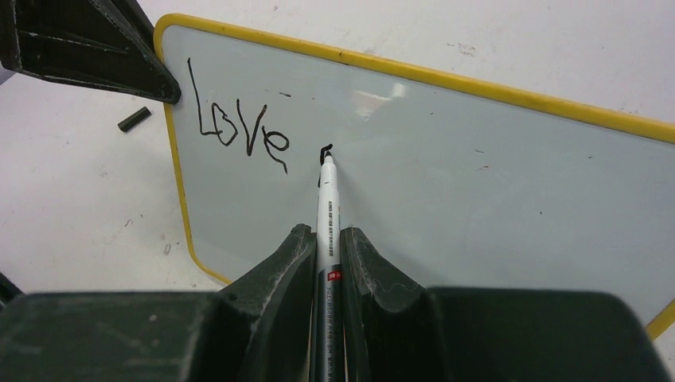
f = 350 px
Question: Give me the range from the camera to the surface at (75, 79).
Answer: 201 mm

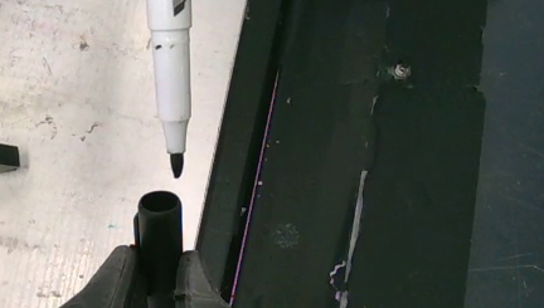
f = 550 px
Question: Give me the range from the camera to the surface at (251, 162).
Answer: 343 mm

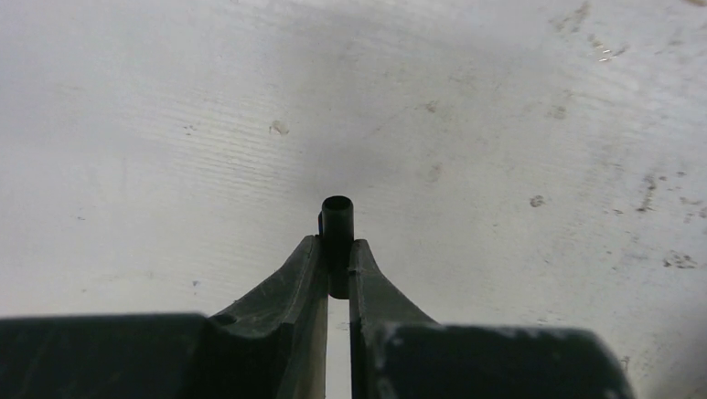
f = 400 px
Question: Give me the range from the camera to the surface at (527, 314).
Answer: 234 mm

